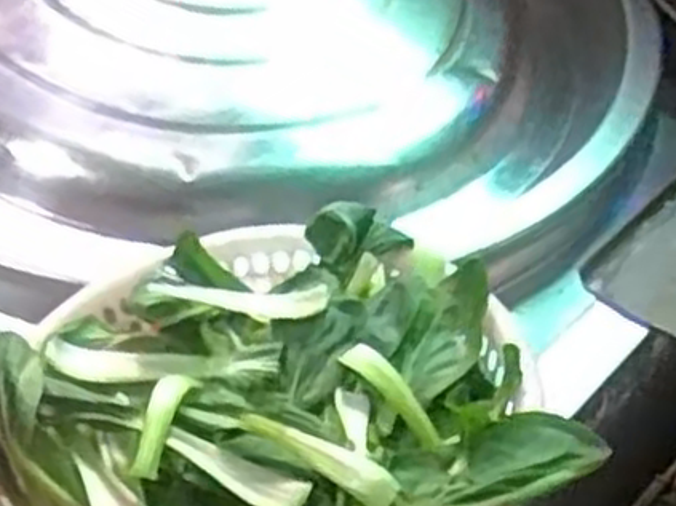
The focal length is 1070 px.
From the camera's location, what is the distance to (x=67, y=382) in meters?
0.579

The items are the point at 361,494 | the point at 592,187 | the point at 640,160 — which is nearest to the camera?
the point at 361,494

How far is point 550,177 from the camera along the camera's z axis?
0.908 m

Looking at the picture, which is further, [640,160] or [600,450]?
[640,160]

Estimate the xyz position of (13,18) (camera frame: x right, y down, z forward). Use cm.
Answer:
(-27.0, -19.6, 88.0)

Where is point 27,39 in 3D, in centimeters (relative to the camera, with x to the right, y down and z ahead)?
(-25.3, -17.5, 86.3)

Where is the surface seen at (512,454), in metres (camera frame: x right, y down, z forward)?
(0.086, 0.100, 0.540)

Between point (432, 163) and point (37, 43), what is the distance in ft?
1.136

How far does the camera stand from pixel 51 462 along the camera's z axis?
0.552 meters

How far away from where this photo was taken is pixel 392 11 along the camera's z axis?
1009 millimetres

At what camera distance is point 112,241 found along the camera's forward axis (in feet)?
2.580

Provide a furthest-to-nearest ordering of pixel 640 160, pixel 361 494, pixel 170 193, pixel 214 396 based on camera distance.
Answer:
pixel 640 160 → pixel 170 193 → pixel 214 396 → pixel 361 494

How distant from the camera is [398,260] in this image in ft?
2.189

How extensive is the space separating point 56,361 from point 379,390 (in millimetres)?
180

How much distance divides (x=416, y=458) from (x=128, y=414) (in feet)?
0.499

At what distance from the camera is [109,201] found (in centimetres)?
78.9

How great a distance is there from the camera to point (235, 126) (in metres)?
0.825

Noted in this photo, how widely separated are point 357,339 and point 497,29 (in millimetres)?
503

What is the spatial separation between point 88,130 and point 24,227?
3.49 inches

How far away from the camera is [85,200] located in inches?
31.00

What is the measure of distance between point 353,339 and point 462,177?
35.1 centimetres

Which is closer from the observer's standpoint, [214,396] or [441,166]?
[214,396]

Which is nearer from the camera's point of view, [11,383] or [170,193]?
[11,383]
